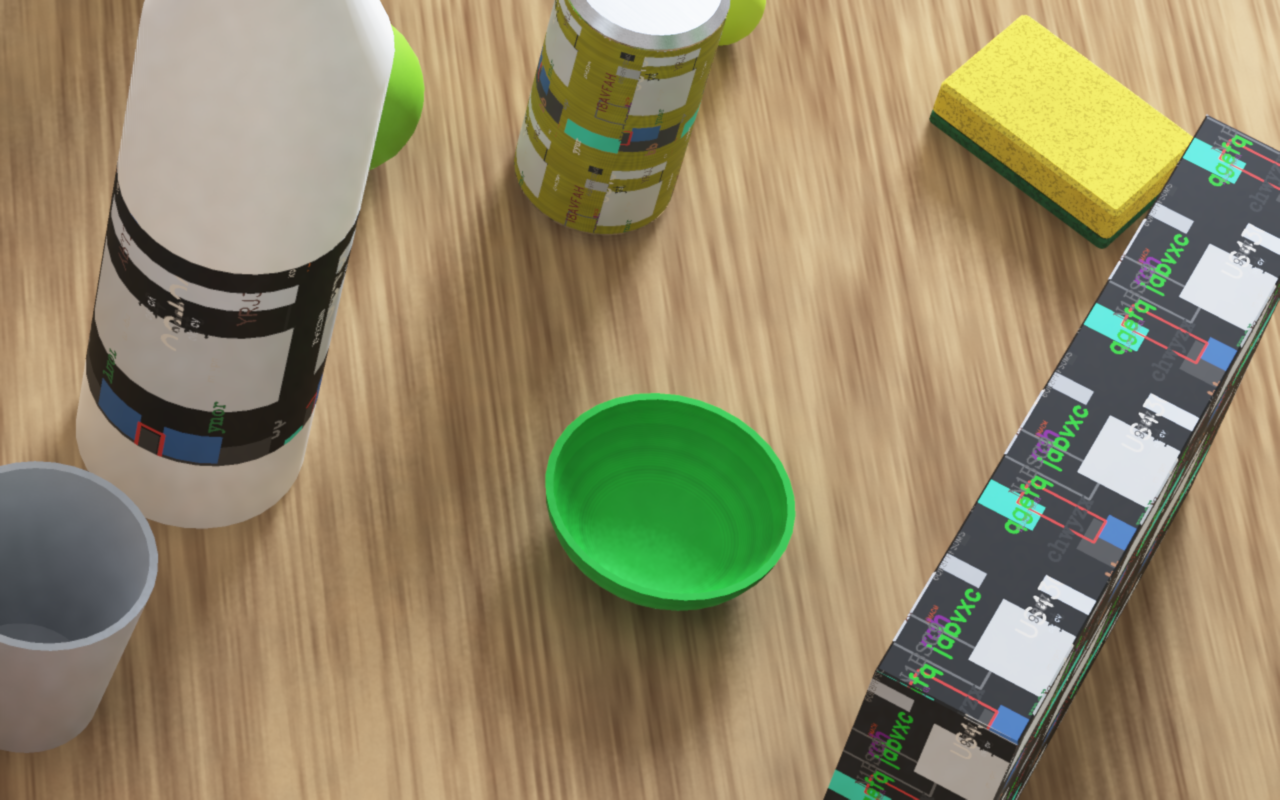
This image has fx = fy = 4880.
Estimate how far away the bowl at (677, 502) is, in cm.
188.9
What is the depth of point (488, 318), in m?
1.924
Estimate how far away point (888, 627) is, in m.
1.870
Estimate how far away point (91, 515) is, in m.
1.748
